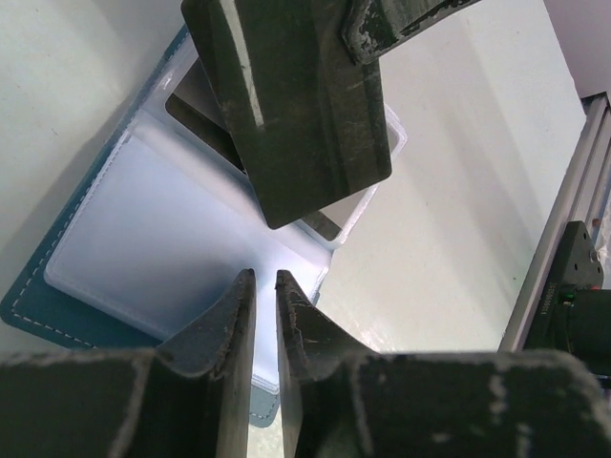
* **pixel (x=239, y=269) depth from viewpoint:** 0.146m
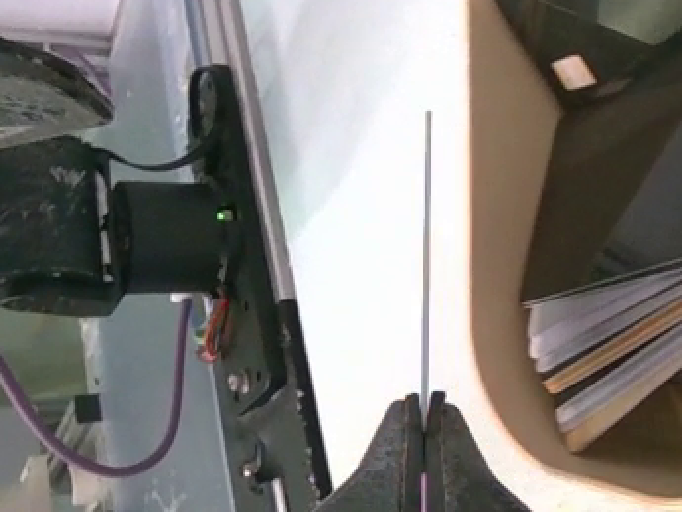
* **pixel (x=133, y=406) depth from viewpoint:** 0.762m
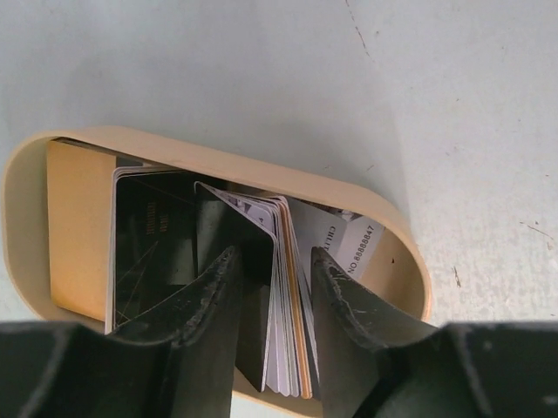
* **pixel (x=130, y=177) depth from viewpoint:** 0.149m
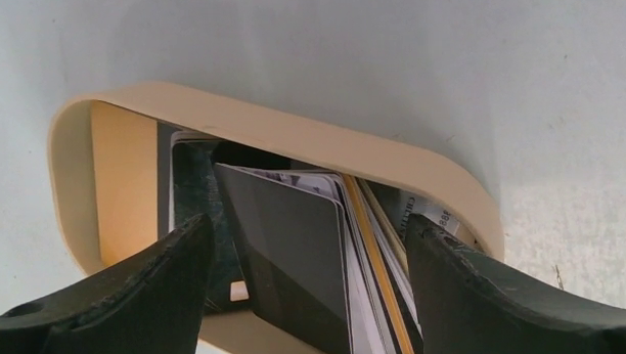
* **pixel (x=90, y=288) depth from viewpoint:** 0.086m
